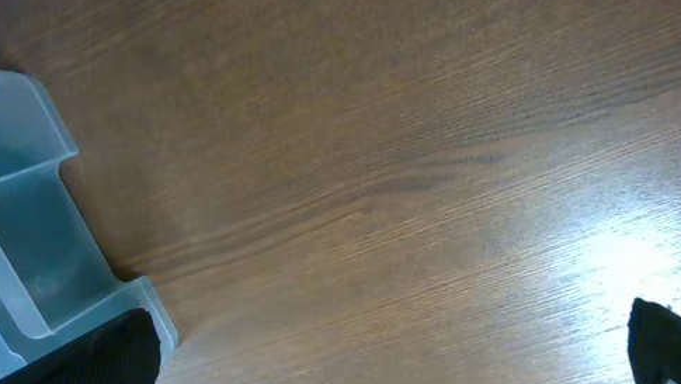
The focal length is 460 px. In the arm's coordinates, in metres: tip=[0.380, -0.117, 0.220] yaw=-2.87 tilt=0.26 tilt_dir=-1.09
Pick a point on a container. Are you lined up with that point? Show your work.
Container: pixel (23, 280)
Spot straight below the gripper: (393, 160)
Gap right in the picture ≈ -0.208 m
Gap up in the picture ≈ -0.059 m
Picture right, in the arm's axes = (cos(yaw), sin(yaw)) = (cos(-2.87), sin(-2.87)) = (-0.963, -0.268)
Picture up, in the arm's axes = (-sin(yaw), cos(yaw)) = (0.268, -0.963)
Move = gap right × picture right + gap up × picture up = -0.208 × (-0.963, -0.268) + (-0.059) × (0.268, -0.963) = (0.184, 0.113) m
Target = tip + move = (0.380, -0.117) + (0.184, 0.113) = (0.564, -0.004) m
Length of the move = √(0.184² + 0.113²) = 0.216 m
Lined up (within 0.02 m)? 0.216 ≥ 0.02, so no
